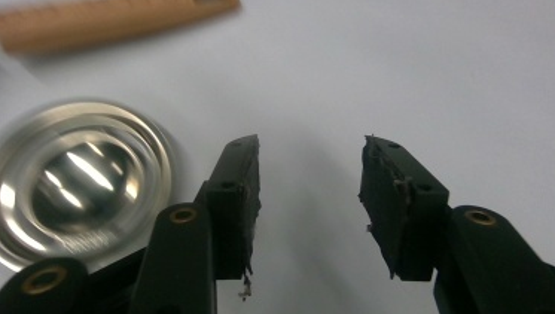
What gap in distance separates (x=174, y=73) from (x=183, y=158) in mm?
50

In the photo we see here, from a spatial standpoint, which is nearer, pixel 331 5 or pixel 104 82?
pixel 104 82

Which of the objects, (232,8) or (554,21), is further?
(554,21)

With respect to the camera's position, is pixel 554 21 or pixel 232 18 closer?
pixel 232 18

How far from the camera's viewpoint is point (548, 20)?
239 mm

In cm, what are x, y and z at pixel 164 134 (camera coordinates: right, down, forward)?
(-5.6, -1.1, 15.9)

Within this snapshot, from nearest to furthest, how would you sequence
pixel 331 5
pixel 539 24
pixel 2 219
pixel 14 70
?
pixel 2 219
pixel 14 70
pixel 331 5
pixel 539 24

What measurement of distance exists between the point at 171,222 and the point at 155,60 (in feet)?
0.437

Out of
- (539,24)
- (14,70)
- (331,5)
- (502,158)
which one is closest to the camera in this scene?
(14,70)

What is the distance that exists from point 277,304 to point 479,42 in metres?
0.214

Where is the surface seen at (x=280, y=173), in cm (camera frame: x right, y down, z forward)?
(0.2, 0.8, 16.1)

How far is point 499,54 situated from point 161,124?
0.731ft

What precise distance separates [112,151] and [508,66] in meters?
0.246

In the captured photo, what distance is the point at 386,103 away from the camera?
7.34 inches

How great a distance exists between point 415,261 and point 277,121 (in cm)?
11.0

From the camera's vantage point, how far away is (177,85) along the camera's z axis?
0.560 ft

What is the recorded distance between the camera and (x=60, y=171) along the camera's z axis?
13.3 cm

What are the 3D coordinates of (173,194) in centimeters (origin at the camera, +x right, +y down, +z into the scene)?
(-4.8, 1.7, 14.9)

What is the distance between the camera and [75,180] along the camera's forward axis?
13.3 centimetres

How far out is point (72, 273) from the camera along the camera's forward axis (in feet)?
0.186

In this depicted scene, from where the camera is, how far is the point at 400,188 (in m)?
0.077

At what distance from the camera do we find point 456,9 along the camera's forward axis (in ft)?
0.747

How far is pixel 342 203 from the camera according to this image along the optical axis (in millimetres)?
160
